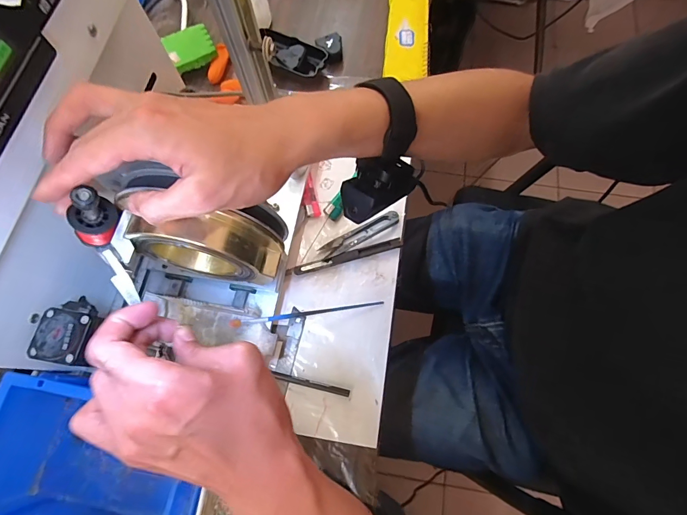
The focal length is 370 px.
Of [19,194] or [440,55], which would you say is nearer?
[19,194]

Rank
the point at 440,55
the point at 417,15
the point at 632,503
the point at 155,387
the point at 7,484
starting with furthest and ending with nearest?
1. the point at 440,55
2. the point at 417,15
3. the point at 7,484
4. the point at 632,503
5. the point at 155,387

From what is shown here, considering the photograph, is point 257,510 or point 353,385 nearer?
point 257,510

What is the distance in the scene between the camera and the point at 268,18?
53.4cm

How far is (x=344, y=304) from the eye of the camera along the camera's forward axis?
0.420m

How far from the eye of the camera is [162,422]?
0.620 ft

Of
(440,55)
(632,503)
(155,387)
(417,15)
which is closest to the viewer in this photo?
(155,387)

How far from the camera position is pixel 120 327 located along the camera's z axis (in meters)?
0.211

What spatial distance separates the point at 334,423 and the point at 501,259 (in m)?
0.311

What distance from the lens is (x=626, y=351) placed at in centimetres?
32.6

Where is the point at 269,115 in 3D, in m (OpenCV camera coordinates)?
(-0.046, -0.088, 0.227)

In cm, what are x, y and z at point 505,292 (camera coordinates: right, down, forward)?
(22.0, 4.8, 49.9)

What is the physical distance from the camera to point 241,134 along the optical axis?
0.689ft

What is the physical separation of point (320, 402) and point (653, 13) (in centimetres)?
191.3

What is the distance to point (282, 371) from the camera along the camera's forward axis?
1.278 feet

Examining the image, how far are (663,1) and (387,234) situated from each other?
1742 mm

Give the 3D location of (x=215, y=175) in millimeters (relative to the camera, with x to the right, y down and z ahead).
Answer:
(-70, -45, 201)

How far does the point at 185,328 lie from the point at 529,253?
43.3 centimetres

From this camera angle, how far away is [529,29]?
140.9 cm

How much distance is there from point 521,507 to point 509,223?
1.212 feet

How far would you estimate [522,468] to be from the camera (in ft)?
1.536

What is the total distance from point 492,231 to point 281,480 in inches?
16.95

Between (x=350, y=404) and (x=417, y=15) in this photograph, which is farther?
(x=417, y=15)
